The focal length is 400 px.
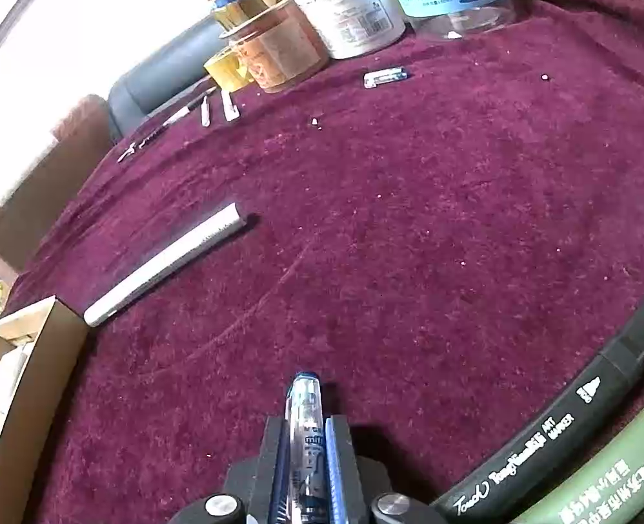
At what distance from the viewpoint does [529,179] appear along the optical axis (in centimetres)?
15.3

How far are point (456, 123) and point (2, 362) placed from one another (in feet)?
1.280

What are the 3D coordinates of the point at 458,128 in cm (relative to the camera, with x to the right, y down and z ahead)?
(7.3, -7.4, 19.9)

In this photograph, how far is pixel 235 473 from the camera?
0.291 feet

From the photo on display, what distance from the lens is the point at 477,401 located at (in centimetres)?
10.7

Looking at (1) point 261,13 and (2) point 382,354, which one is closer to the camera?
(2) point 382,354

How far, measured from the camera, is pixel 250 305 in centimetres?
18.4

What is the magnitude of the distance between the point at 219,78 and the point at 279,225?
14.29 inches

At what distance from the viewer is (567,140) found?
0.157 meters

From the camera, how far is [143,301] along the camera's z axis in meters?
0.240

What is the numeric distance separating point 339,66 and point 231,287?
25.2 cm

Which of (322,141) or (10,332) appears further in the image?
(10,332)

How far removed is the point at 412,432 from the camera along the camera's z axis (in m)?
0.110

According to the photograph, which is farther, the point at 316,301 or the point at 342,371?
the point at 316,301

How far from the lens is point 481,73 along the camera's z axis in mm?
228

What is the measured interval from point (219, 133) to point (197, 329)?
9.79 inches

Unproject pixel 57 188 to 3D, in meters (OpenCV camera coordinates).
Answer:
(-1.033, -0.332, 1.314)
